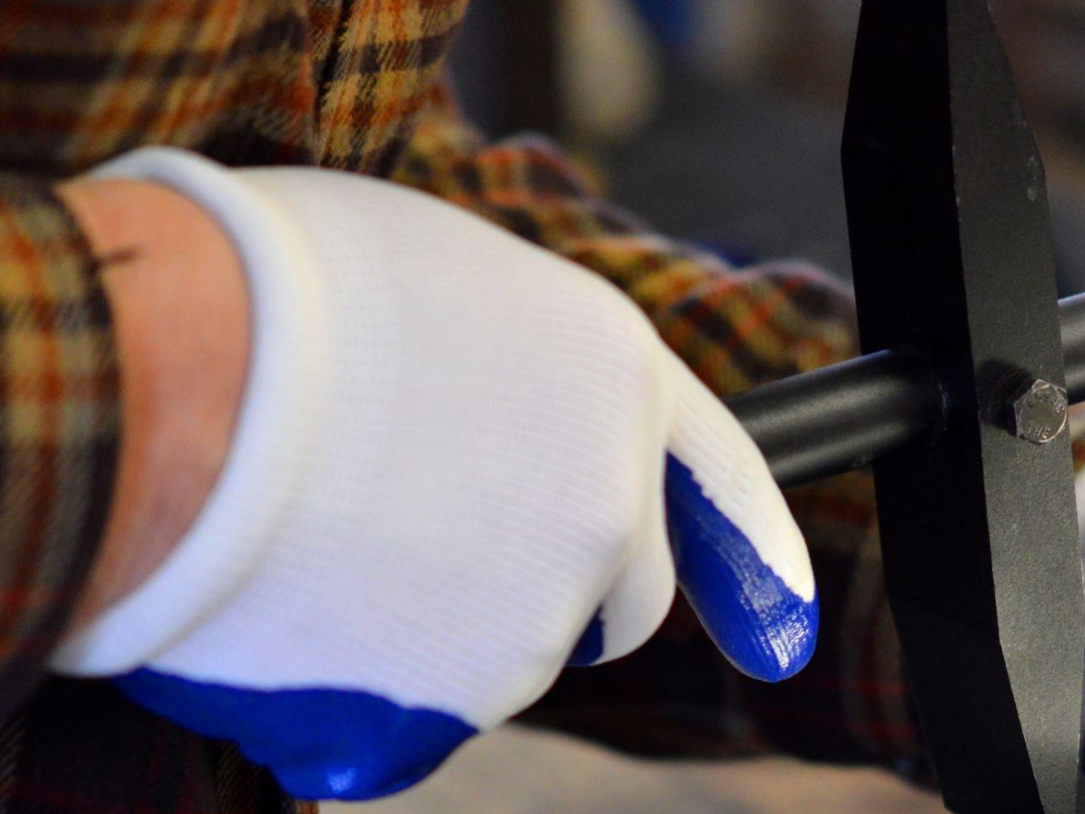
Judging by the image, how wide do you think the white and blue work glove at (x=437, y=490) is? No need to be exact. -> roughly 11 cm
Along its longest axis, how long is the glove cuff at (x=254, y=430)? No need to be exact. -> roughly 8 cm
